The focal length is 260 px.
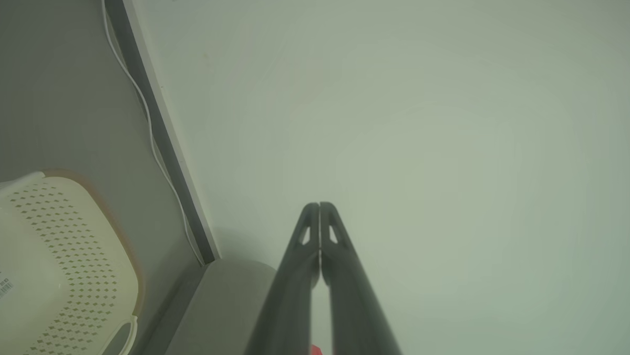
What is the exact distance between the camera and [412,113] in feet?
2.093

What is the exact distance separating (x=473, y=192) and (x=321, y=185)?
436mm

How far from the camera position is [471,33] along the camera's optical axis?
1.755ft

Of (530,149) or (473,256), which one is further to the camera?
(473,256)

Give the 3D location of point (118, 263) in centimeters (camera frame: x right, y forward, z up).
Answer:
(-33.8, 44.3, -14.8)

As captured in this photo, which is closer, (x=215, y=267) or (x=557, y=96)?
(x=557, y=96)

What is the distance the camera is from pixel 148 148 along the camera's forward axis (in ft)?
2.293

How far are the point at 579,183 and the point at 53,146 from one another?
1197 millimetres

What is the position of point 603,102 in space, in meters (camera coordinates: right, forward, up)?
(0.681, 0.543, 0.176)

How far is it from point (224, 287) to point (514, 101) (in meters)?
0.872

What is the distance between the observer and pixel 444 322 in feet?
3.295

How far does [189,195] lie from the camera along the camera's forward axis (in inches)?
32.88

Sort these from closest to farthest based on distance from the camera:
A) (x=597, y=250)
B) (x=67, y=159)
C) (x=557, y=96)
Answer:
(x=67, y=159)
(x=557, y=96)
(x=597, y=250)

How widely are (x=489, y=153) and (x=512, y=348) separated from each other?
921mm

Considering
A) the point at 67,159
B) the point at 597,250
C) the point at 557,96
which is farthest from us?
the point at 597,250

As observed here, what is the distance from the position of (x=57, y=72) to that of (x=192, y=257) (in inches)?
25.21

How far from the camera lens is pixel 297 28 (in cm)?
57.0

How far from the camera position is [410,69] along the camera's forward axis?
58.7 cm

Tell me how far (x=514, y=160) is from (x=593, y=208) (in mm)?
281

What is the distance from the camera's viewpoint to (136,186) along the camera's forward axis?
65.3cm

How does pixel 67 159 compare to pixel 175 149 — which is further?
pixel 175 149

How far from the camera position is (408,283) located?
932mm

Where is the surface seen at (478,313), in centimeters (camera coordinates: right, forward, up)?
(62.0, 94.0, -51.6)
